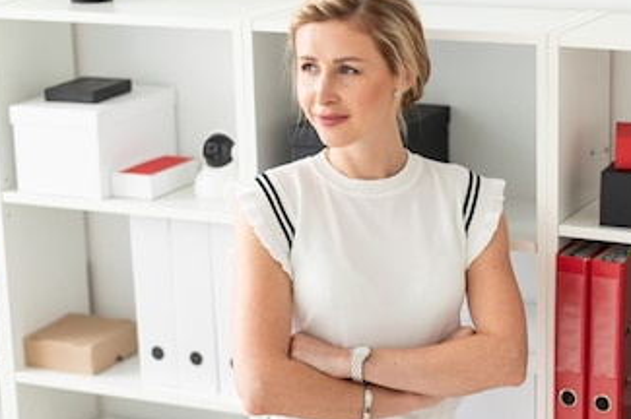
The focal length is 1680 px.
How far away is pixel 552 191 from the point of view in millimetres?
2885

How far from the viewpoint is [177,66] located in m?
3.56

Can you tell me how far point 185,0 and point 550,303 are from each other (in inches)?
39.2

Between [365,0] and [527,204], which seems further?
[527,204]

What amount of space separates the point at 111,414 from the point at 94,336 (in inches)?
14.7

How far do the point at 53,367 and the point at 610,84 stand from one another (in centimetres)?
129

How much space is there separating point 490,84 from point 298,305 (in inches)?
28.4

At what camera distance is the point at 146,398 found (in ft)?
11.1

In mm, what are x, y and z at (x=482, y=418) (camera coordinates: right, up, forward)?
(309, -386, 3092)

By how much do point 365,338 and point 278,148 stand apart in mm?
584

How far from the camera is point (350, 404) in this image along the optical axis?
268cm

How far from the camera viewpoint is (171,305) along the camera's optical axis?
337cm

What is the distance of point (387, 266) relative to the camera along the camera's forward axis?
2734 millimetres

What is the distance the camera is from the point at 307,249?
272 centimetres

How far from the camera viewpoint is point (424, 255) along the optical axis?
2.74m

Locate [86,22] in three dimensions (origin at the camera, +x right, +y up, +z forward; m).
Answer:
(-0.45, 0.37, 3.38)

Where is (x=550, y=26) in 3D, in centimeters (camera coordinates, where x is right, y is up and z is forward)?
(41, 32, 290)

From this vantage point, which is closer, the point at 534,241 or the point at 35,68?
the point at 534,241

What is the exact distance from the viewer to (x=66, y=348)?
3481 millimetres

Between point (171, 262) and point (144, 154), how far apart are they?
10.2 inches
